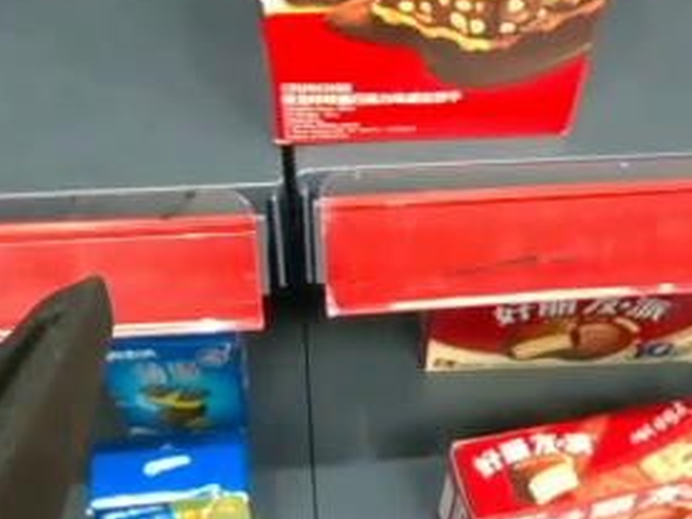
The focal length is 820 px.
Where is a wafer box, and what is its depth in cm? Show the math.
Position in the image: (437, 8)
Endpoints: (262, 12), (602, 12)
Apparent span = 602 − 262 = 340 px
Physical span ≈ 9.5 cm
Distance = focal length × physical span ÷ apparent span = 820 × 9.5 ÷ 340 = 22.9 cm
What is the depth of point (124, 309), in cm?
26.4
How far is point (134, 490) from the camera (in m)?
0.488
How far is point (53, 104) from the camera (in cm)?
29.0
